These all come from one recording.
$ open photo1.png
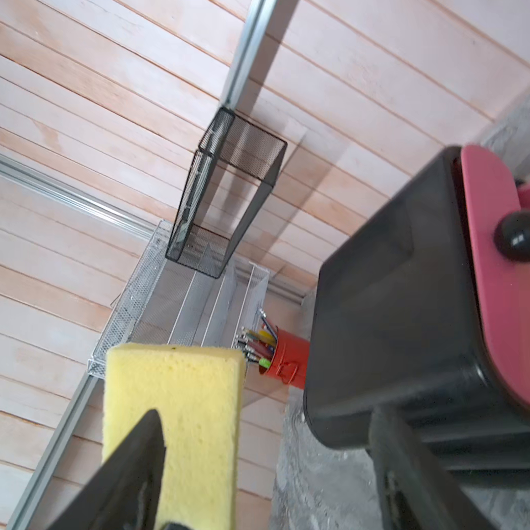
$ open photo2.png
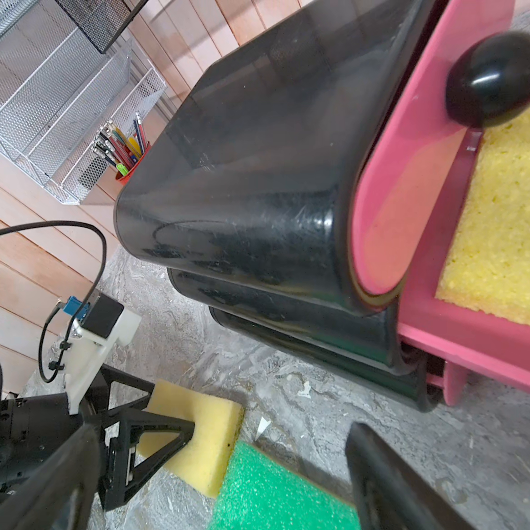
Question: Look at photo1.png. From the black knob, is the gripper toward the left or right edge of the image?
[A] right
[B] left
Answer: B

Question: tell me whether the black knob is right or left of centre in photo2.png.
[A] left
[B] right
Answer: B

